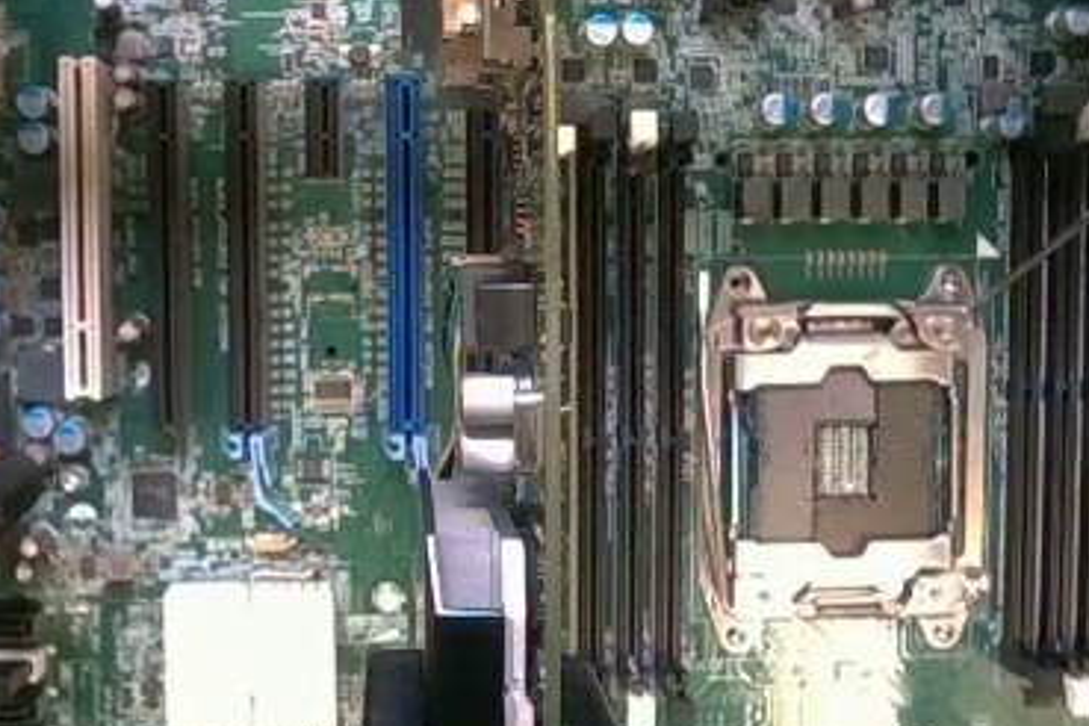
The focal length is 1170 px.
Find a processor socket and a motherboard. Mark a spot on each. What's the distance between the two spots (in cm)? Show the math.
Processor socket: at (839, 408), depth ~ 30.5 cm
Motherboard: at (234, 202), depth ~ 29.6 cm
Gap across the image ~ 16.6 cm
Depth gap = 30.5 - 29.6 = 0.9 cm
Total distance = sqrt(gap across the image**2 + depth gap**2) = sqrt(16.6**2 + 0.9**2) = 16.6 cm
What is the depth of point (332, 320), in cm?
30.4
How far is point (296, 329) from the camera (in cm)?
30.4
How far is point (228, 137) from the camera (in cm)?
29.3
